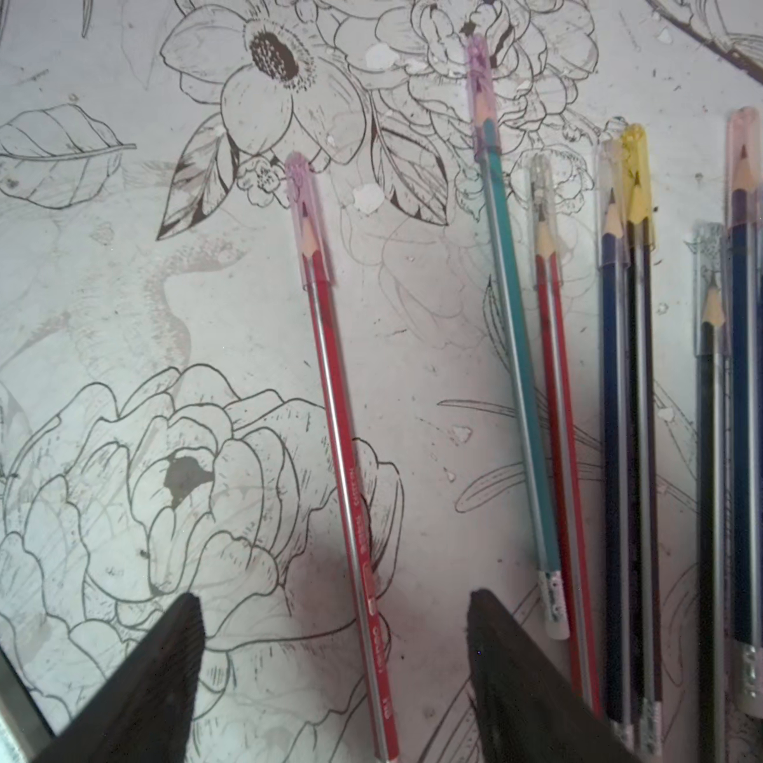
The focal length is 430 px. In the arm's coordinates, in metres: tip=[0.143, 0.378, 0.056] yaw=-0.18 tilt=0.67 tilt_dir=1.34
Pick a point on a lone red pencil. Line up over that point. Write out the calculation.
Lone red pencil: at (346, 462)
Spot straight below the gripper: (330, 572)
Offset right in the picture ≈ 0.005 m
Offset up in the picture ≈ 0.032 m
Picture right, in the arm's axes = (cos(yaw), sin(yaw)) = (cos(-0.18), sin(-0.18)) = (0.984, -0.179)
Picture up, in the arm's axes = (-sin(yaw), cos(yaw)) = (0.179, 0.984)
Move = offset right · picture right + offset up · picture up = 0.005 · (0.984, -0.179) + 0.032 · (0.179, 0.984) = (0.011, 0.031) m
Goal = tip + move = (0.143, 0.378) + (0.011, 0.031) = (0.154, 0.409) m
Length of the move = √(0.011² + 0.031²) = 0.033 m
Lined up already (within 0.02 m)? 0.033 ≥ 0.02, so no
